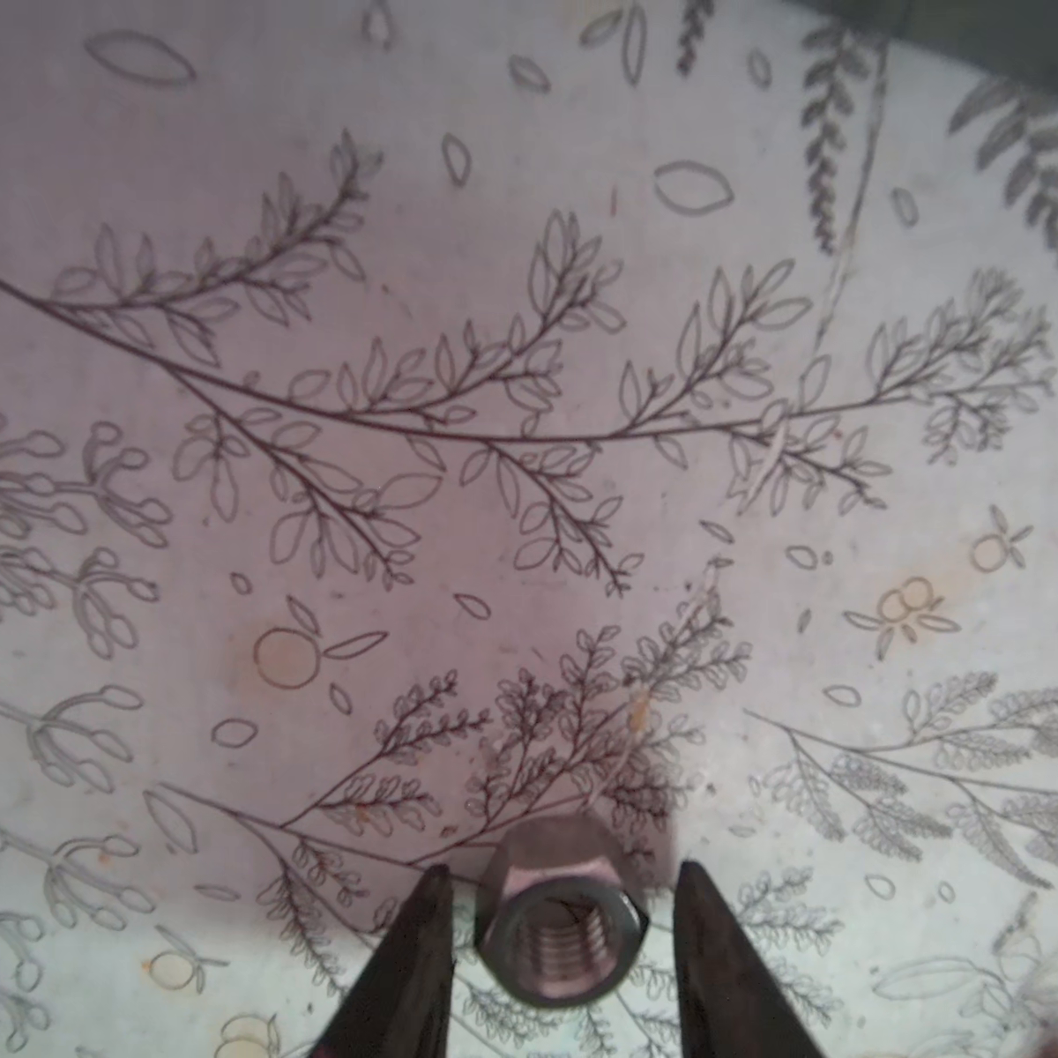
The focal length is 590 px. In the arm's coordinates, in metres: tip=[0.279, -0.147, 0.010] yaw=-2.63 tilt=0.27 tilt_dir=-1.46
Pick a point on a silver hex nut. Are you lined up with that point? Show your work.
Silver hex nut: at (562, 923)
Going straight down, the gripper lands at: (561, 891)
Offset right in the picture ≈ 0.000 m
Offset up in the picture ≈ -0.006 m
Picture right, in the arm's axes = (cos(yaw), sin(yaw)) = (cos(-2.63), sin(-2.63)) = (-0.872, -0.490)
Picture up, in the arm's axes = (-sin(yaw), cos(yaw)) = (0.490, -0.872)
Move = offset right × picture right + offset up × picture up = 0.000 × (-0.872, -0.490) + (-0.006) × (0.490, -0.872) = (-0.003, 0.005) m
New position = tip + move = (0.279, -0.147) + (-0.003, 0.005) = (0.276, -0.142) m
Length of the move = √((-0.003)² + 0.005²) = 0.006 m
Lined up (within 0.02 m)? 0.006 < 0.02, so yes
